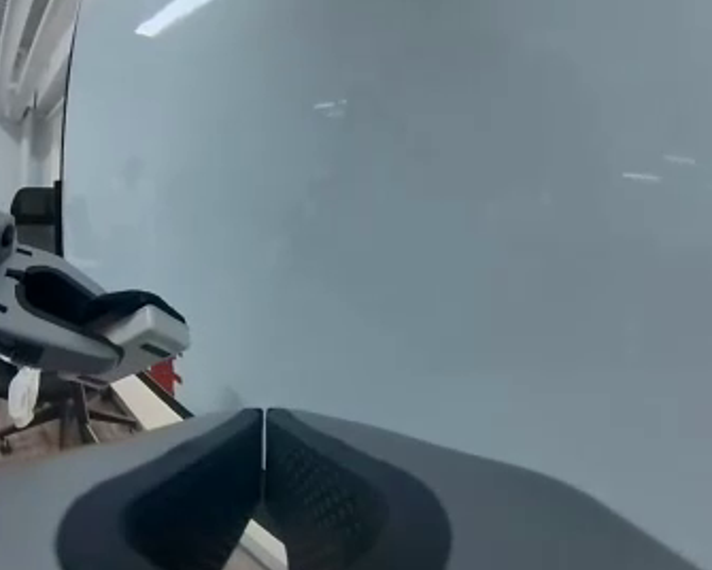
i need the depth for pixel (460, 198)
Measure in cm. Answer in JSON. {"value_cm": 19.1}
How far is pixel (426, 30) away from pixel (460, 198)? Measure in cm. Answer in JSON. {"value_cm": 11.2}
distance pixel (134, 5) and pixel (428, 111)
Measure in cm. Answer in JSON. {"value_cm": 53.5}
